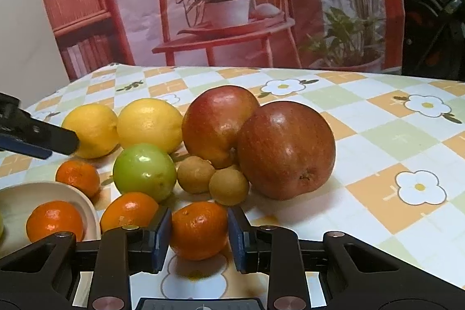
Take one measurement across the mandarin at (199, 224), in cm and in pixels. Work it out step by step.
Actual size ≈ 2.9 cm
Edge pixels: (199, 201), (199, 261)
Size in the image = 261 - 201 = 60 px
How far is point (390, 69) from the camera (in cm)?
104.2
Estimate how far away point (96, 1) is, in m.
0.779
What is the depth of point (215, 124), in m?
0.225
